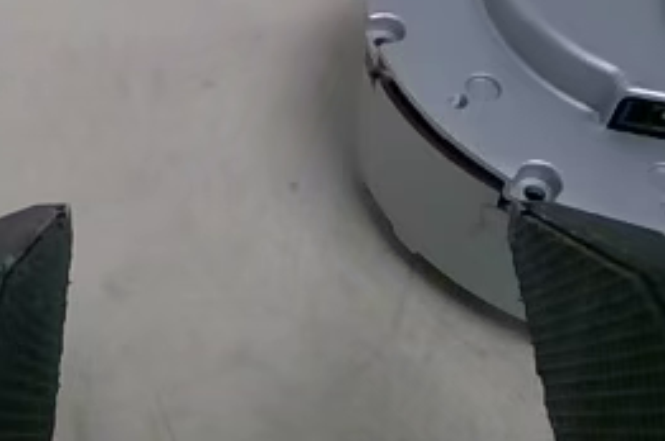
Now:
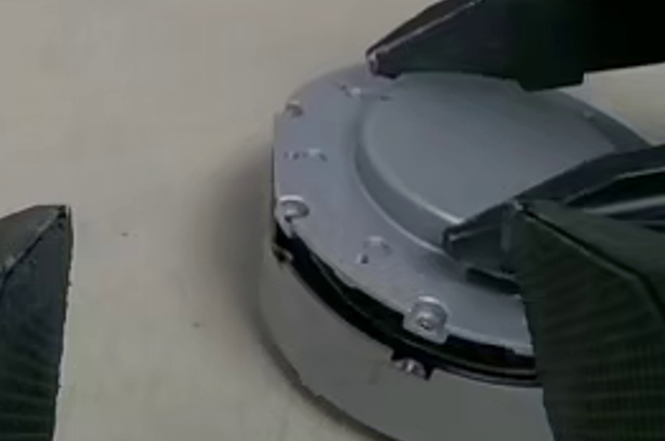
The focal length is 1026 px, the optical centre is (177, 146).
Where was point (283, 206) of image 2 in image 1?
moved
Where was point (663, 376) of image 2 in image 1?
on the gripper
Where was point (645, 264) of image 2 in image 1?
on the gripper
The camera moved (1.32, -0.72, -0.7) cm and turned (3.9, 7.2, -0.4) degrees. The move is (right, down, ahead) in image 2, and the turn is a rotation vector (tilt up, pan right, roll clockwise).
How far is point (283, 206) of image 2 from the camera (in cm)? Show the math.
Same point in image 1: it moved, so can't triangulate
Depth: about 18.5 cm
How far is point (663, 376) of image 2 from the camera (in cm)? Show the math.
Same point in image 1: it moves with the camera, so can't triangulate
Depth: about 7.2 cm
